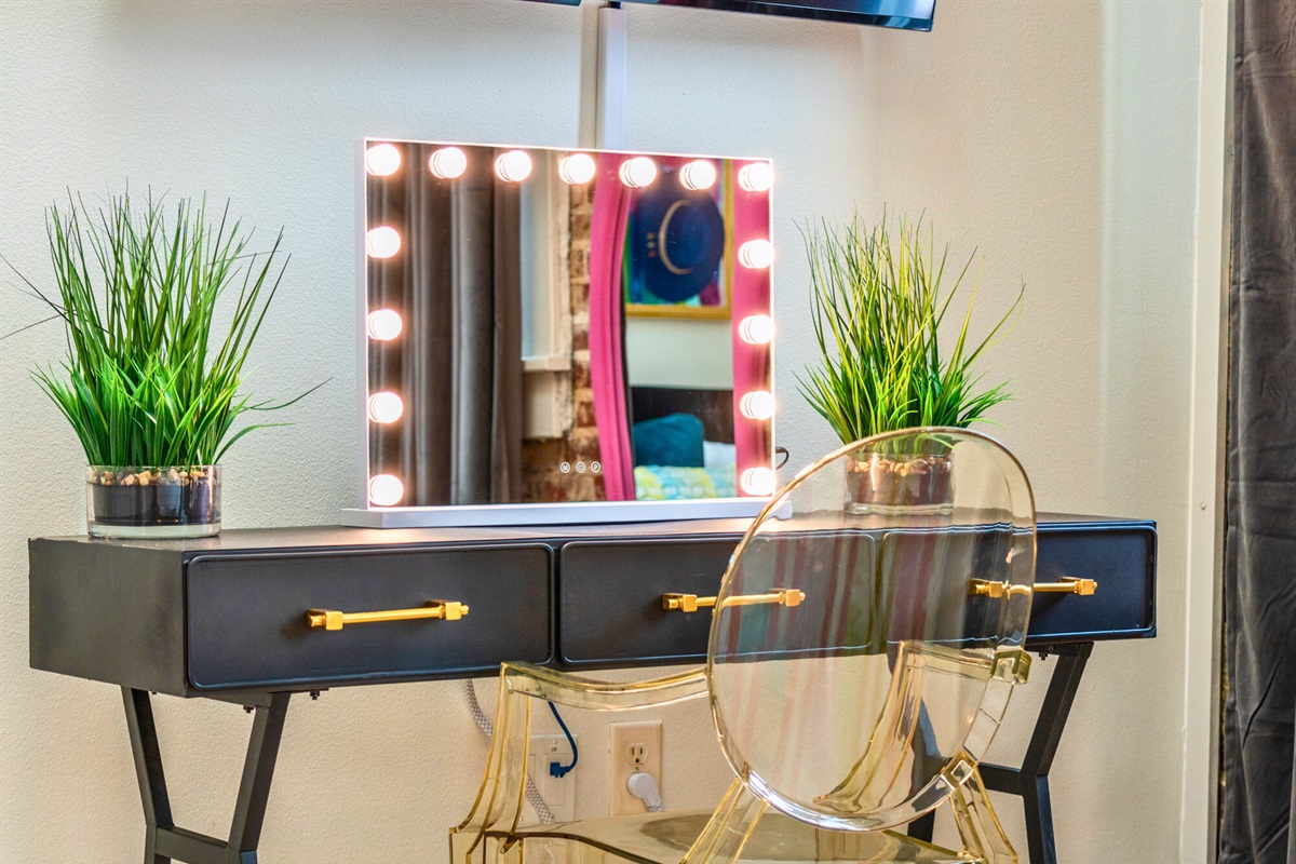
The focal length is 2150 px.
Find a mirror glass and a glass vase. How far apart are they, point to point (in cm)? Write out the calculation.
Mirror glass: at (564, 326), depth ≈ 284.5 cm
Glass vase: at (153, 500), depth ≈ 254.4 cm
Difference in the image plane ≈ 52.2 cm
Depth difference = 284.5 − 254.4 = 30.1 cm
Total distance = √(difference in the image plane² + depth difference²) = √(52.2² + 30.1²) = 60.3 cm
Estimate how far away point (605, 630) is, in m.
2.567
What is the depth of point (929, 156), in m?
3.210
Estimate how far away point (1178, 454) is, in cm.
335.4
